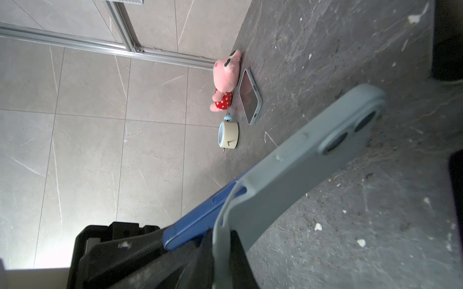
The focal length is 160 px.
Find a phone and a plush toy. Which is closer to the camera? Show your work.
Phone: at (251, 99), depth ≈ 40.7 cm
Plush toy: at (225, 71), depth ≈ 50.7 cm
Depths: 40.7 < 50.7
Closer: phone
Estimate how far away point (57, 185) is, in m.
0.616
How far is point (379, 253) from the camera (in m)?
0.139
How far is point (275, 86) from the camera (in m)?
0.318
